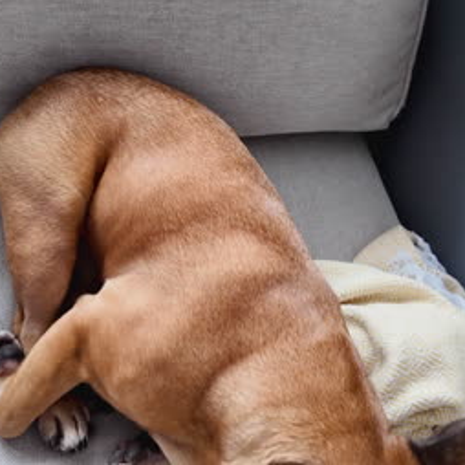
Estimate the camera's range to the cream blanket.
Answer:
The cream blanket sits about 1.25 m away.
